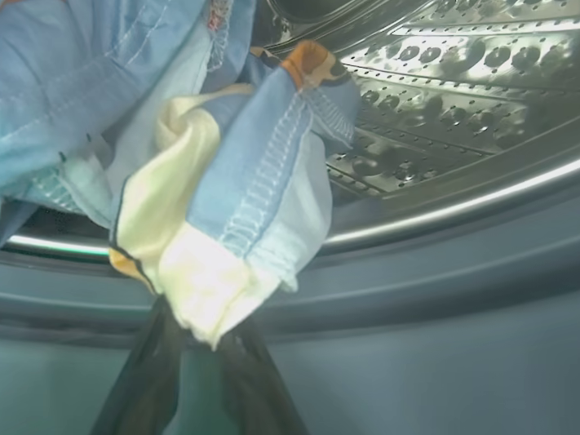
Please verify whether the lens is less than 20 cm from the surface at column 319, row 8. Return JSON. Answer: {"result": false}
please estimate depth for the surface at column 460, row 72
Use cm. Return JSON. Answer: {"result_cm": 26.6}
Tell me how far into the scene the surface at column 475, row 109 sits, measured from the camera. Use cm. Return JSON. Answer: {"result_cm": 25.1}
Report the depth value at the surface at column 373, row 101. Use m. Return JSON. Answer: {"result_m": 0.295}
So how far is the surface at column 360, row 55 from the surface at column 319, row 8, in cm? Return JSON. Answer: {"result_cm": 4.7}
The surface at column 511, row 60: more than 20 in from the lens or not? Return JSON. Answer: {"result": false}
